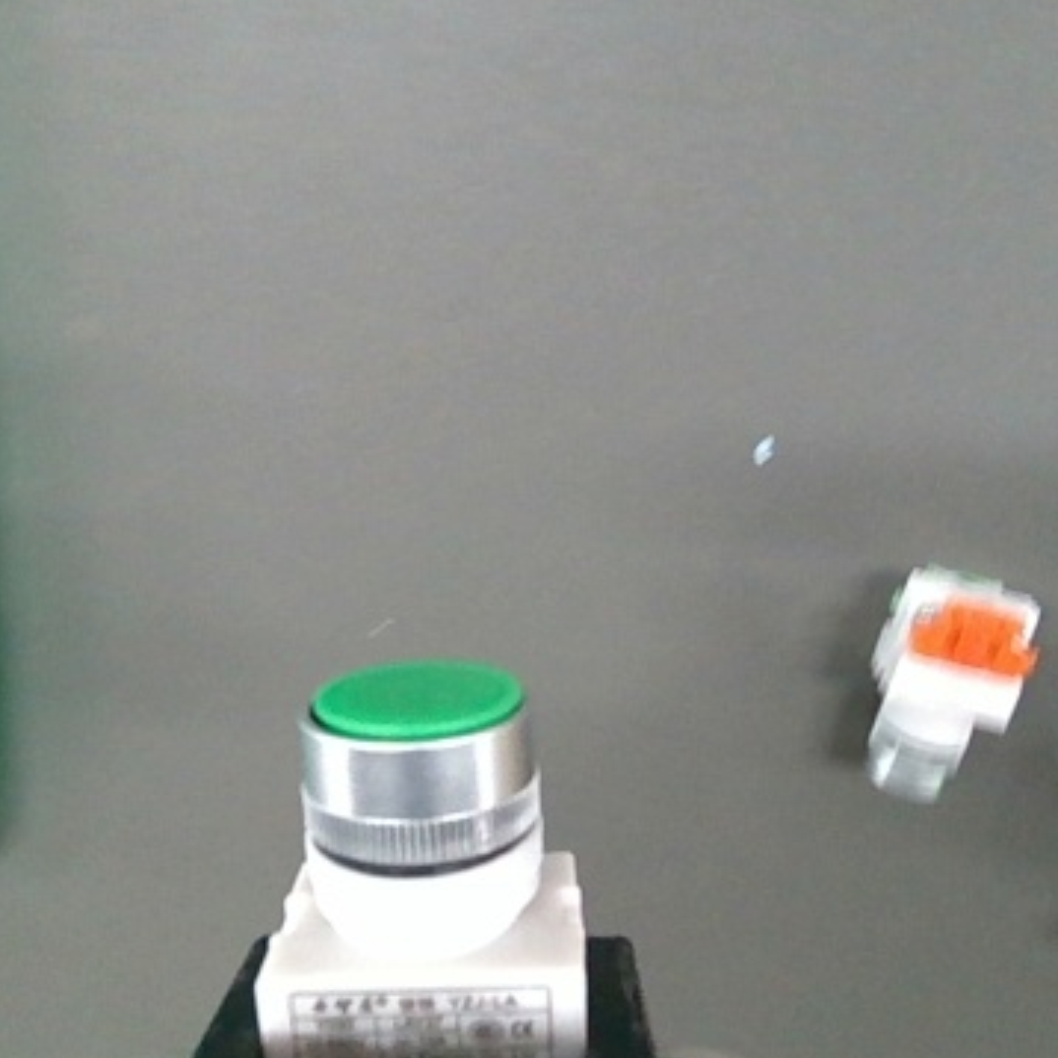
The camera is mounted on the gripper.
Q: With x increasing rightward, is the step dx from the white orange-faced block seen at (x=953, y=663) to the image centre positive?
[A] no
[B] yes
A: [A]
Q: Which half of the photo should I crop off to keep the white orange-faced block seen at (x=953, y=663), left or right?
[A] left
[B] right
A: [A]
